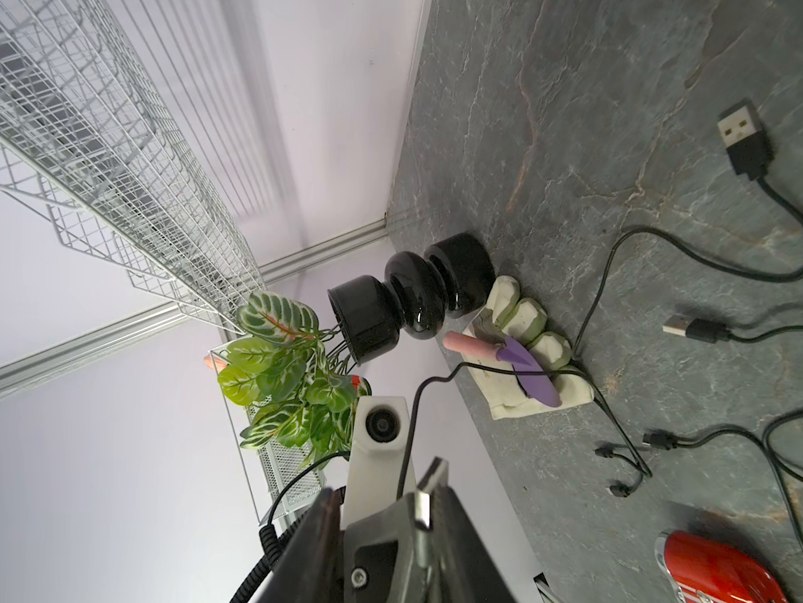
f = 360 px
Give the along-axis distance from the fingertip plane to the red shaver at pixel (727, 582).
Still 71 mm.
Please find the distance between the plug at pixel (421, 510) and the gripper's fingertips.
13 mm, roughly.
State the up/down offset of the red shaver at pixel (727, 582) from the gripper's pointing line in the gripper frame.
164 mm down in the wrist view.
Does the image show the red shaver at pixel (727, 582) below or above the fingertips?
In the image, the red shaver at pixel (727, 582) is below the fingertips.
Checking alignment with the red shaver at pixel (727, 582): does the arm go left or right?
I'd say right.
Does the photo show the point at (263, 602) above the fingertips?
No.
